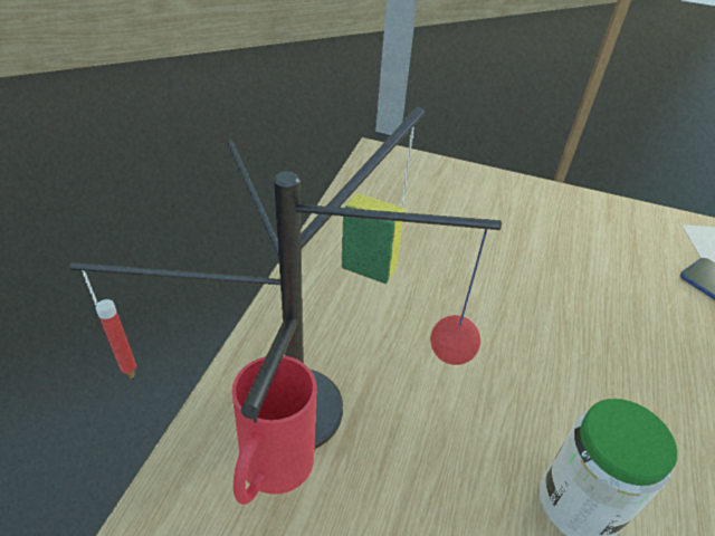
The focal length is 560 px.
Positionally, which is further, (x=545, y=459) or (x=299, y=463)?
(x=545, y=459)

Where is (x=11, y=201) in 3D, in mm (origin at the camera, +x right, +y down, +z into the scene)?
(-1321, -254, 2137)

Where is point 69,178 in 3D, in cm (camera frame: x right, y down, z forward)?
(-116.4, -36.4, 226.4)

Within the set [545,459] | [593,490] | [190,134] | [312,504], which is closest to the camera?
[593,490]

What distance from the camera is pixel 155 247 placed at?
1995 millimetres

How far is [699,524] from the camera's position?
22.53 inches

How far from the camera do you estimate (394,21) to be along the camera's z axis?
228.3 cm

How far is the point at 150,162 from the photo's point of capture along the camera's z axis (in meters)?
2.37

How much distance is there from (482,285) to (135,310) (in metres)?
1.32

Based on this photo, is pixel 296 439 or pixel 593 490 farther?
pixel 593 490

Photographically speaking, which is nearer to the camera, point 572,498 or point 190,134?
point 572,498

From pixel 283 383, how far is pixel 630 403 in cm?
31.6

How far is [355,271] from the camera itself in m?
0.62

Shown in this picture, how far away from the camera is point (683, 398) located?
68.3cm

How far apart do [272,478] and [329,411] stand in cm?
15.4

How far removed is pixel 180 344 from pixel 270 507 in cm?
121.6

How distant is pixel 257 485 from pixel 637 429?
33.3 centimetres

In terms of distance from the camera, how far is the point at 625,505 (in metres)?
0.48

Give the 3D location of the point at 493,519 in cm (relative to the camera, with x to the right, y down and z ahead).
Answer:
(13.7, 25.4, 56.5)

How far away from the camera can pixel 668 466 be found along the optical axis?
18.38 inches

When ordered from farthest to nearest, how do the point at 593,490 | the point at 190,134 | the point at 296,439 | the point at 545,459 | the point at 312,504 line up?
the point at 190,134, the point at 545,459, the point at 312,504, the point at 593,490, the point at 296,439

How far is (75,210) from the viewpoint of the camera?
83.43 inches

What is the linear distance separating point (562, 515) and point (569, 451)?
0.252ft
